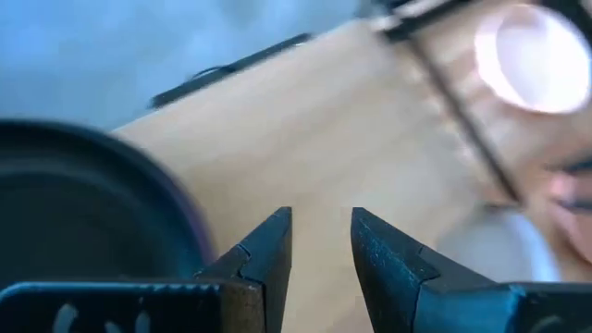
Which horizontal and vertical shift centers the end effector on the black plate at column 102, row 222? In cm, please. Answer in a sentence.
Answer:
In the wrist camera view, aligning the jaws with the black plate at column 102, row 222 takes a move of 12.1 cm to the left and 3.0 cm down.
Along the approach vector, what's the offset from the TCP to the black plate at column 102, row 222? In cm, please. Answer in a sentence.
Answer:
Only counting the approach direction, the black plate at column 102, row 222 is forward of the fingertip plane by 5.1 cm.
